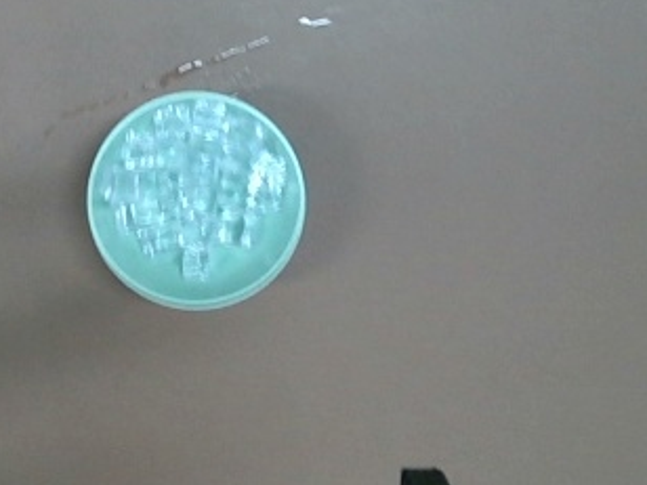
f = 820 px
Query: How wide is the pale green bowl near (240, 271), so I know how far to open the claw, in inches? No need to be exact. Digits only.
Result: 5
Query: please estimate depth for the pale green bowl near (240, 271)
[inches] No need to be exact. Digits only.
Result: 21
